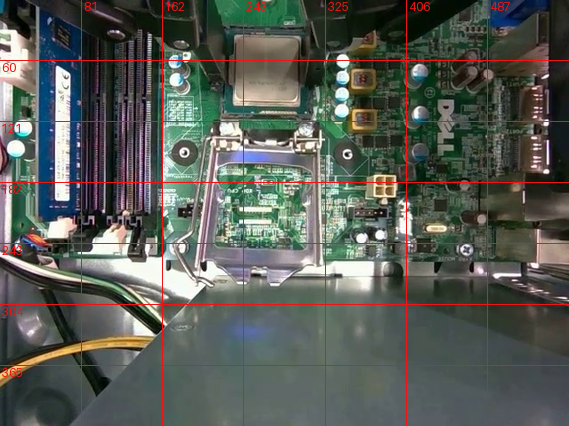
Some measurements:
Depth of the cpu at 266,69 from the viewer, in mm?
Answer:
154
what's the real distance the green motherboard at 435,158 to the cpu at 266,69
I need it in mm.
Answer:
87
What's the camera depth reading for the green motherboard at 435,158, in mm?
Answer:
164
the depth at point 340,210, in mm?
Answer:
163
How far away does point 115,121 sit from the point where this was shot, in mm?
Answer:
160
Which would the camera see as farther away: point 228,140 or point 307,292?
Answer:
point 228,140
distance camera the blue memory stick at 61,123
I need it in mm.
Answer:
140
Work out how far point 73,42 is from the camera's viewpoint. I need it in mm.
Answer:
147
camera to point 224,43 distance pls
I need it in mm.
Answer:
147
